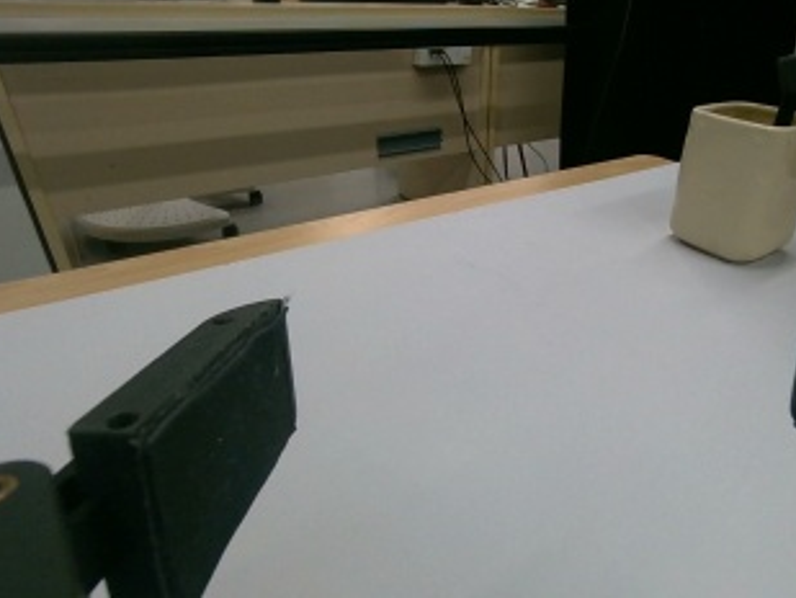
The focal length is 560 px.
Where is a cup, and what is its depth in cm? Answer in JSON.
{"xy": [748, 155], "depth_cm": 39.9}
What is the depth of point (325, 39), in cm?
108.0
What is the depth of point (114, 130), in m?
1.203
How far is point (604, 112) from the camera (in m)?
1.448
